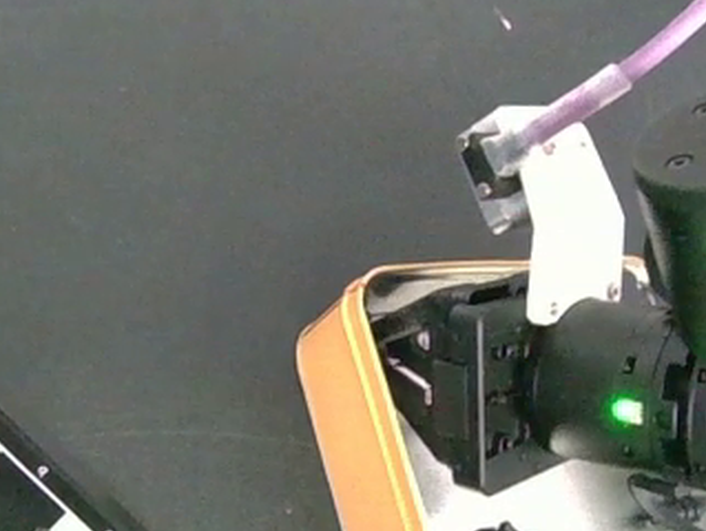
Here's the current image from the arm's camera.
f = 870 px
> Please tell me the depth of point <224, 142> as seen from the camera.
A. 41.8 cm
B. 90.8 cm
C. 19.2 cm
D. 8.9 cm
A. 41.8 cm
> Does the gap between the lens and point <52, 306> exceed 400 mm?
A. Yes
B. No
B. No
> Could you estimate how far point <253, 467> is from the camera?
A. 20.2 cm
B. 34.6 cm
B. 34.6 cm
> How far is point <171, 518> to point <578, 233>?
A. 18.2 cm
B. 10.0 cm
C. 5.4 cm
A. 18.2 cm
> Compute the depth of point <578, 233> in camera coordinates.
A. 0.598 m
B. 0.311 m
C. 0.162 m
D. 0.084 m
B. 0.311 m
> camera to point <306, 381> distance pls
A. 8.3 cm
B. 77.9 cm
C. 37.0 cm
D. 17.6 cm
C. 37.0 cm
